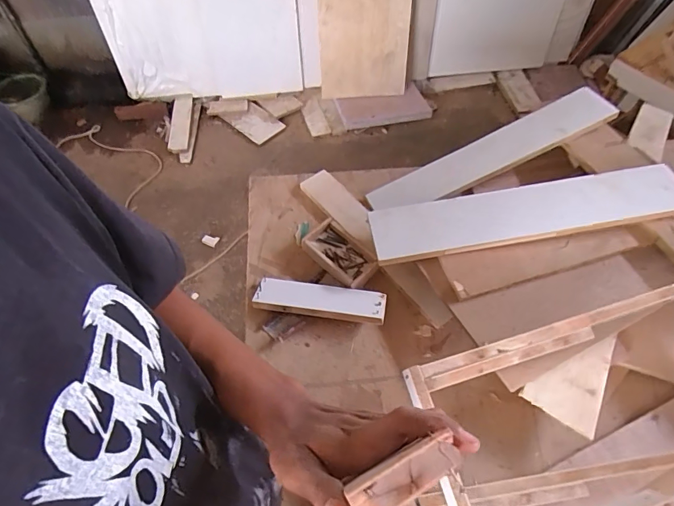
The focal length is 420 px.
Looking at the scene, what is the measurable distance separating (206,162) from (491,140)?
1.24 m

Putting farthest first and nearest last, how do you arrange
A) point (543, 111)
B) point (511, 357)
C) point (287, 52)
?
point (287, 52) → point (543, 111) → point (511, 357)

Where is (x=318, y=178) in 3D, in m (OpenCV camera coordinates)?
(-0.041, -0.164, 0.921)

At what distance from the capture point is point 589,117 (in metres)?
0.89

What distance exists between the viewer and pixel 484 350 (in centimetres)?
59.9

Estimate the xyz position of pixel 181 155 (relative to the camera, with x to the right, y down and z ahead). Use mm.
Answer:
(-670, -418, 1800)

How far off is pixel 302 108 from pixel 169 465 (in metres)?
1.85

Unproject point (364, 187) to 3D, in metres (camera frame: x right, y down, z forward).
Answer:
(0.061, -0.145, 0.924)

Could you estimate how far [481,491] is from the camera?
58.4cm

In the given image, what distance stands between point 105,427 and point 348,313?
50.7cm

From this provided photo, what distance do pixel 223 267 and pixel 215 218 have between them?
21.3cm

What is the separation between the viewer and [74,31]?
5.595ft

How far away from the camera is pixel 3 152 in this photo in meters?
0.24

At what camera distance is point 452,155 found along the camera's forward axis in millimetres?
912

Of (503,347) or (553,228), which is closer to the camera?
(503,347)

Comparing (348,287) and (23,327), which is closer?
(23,327)

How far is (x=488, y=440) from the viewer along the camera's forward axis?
676 millimetres

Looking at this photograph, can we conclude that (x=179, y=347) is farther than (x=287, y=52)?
No

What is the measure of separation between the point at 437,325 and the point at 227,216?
1.12 m

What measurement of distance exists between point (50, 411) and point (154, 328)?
97 millimetres

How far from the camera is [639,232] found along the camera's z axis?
754 millimetres

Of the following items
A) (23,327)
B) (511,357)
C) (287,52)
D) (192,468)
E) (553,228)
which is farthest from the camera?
(287,52)

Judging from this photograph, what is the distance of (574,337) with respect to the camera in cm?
59.9
